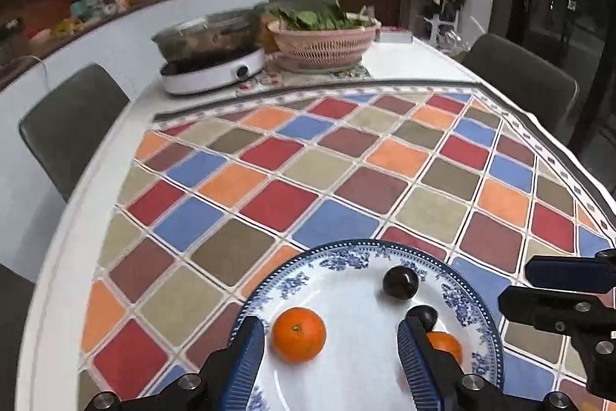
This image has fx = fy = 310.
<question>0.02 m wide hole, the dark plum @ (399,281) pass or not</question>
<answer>no</answer>
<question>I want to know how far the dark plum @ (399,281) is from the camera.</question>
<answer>around 0.247 m</answer>
